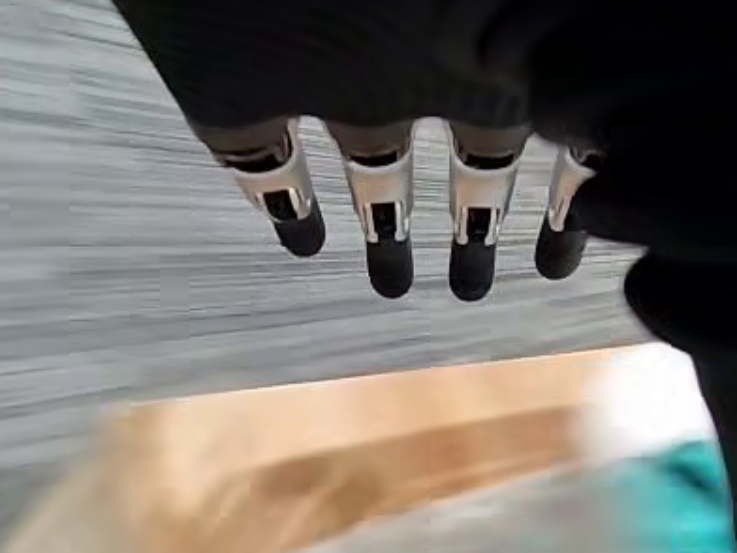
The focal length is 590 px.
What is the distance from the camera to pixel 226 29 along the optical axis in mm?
72

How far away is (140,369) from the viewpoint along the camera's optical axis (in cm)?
52.5

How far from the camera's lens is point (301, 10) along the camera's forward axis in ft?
0.224

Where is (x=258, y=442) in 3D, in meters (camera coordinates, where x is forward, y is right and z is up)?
(0.200, -0.037, -0.057)

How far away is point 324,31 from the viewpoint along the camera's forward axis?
0.070 metres

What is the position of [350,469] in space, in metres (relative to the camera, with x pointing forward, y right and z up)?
(0.201, -0.007, -0.068)

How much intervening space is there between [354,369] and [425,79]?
0.595m

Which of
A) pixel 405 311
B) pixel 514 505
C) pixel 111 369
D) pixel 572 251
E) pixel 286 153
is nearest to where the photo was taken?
pixel 286 153

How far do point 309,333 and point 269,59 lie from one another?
1.875ft

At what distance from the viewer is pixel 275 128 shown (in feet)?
0.299

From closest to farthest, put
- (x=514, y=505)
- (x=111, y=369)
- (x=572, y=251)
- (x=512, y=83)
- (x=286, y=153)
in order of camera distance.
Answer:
1. (x=512, y=83)
2. (x=286, y=153)
3. (x=572, y=251)
4. (x=514, y=505)
5. (x=111, y=369)

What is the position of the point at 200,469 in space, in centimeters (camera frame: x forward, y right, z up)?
(19.4, -5.5, -6.4)

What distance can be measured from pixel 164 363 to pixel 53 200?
6.26 inches

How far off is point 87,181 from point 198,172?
0.105m

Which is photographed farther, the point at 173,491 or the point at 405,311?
the point at 405,311

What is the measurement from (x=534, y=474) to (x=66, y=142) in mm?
515

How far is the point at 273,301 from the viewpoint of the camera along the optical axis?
24.72 inches

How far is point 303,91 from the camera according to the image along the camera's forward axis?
3.14 inches

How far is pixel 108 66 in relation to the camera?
2.037 ft

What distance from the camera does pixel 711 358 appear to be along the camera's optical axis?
0.196ft

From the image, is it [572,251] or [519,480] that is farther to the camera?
[519,480]

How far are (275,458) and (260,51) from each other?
0.502ft
